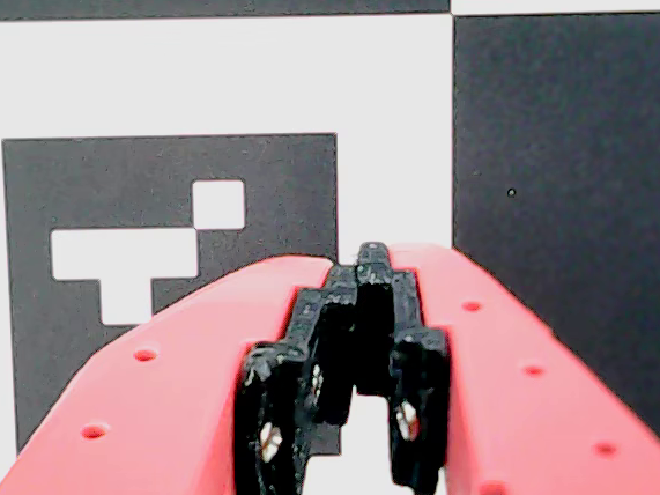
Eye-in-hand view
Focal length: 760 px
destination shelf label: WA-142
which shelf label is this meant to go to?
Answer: WA-142
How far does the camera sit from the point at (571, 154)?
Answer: ~93 mm.
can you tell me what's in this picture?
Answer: a gripper with pinkish-red fingers and black tips is held over a black and white board with a blocky marker pattern.
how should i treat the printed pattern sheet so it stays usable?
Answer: keep it flat and clean, and avoid scratching or creasing the printed pattern.
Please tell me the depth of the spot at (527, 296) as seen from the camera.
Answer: ~94 mm.
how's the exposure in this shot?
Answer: bright, with washed-out whites
